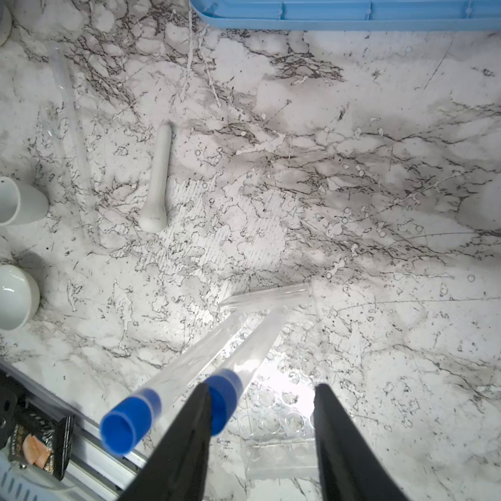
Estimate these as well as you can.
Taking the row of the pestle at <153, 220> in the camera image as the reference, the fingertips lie below it.
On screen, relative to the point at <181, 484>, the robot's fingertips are higher.
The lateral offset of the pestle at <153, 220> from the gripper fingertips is 10.0 cm to the left.
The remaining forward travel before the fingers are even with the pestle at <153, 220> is 17.9 cm.
